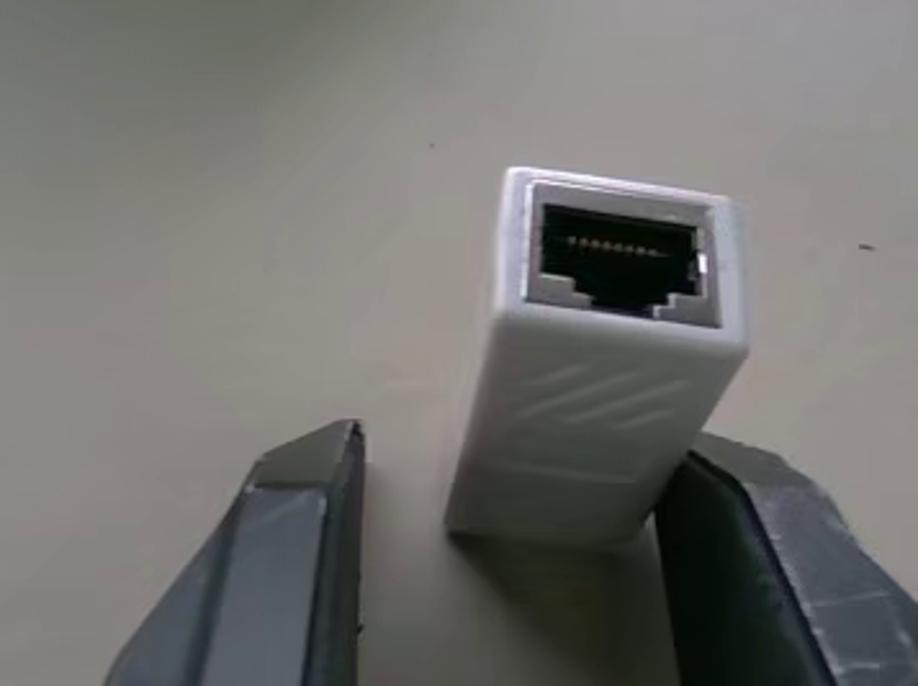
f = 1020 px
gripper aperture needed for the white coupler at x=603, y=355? 1.8 centimetres
